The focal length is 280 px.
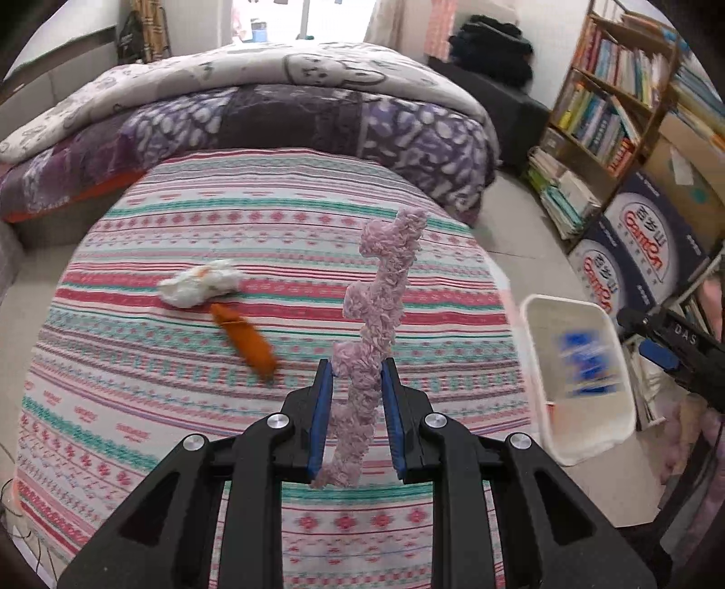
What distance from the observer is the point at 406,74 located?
0.455 meters

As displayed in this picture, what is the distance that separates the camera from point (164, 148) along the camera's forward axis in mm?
394

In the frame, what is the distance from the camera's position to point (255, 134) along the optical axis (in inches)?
16.43

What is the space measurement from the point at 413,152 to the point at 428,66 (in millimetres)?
2068

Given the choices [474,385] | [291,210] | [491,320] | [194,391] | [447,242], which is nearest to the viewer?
[194,391]

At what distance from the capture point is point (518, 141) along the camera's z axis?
0.946 m

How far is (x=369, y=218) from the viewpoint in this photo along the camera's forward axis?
34.1 cm

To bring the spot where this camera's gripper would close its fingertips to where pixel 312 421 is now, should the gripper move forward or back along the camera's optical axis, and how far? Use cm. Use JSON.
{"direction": "back", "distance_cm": 5.2}

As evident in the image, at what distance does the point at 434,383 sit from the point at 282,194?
293mm

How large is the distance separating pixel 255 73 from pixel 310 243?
17.29 inches

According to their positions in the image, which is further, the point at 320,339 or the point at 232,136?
the point at 232,136

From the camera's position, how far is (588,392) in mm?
340

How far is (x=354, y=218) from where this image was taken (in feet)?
1.099

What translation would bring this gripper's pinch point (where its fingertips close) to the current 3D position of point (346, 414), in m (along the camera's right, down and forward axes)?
(-0.005, 0.020, -0.005)

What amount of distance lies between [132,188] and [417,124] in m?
0.530

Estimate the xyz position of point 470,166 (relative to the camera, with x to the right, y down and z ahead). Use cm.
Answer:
(21.7, -25.6, 45.9)

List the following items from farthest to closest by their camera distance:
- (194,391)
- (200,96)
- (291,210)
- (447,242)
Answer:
(200,96) > (447,242) > (291,210) > (194,391)

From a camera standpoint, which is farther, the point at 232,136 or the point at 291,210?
the point at 232,136

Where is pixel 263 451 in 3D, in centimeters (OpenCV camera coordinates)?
(-2.5, 4.0, 6.3)

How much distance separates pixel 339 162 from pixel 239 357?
1.131 ft

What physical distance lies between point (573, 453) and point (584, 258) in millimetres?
708

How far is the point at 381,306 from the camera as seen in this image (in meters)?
0.120

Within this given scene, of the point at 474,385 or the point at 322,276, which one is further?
the point at 322,276

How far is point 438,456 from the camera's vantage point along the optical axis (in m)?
0.066

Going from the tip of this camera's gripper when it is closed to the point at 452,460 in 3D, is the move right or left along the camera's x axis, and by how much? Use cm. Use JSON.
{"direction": "right", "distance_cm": 2.4}

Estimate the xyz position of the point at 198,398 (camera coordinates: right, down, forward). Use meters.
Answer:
(-0.137, 0.085, 0.202)

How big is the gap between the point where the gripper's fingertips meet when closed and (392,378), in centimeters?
3.1
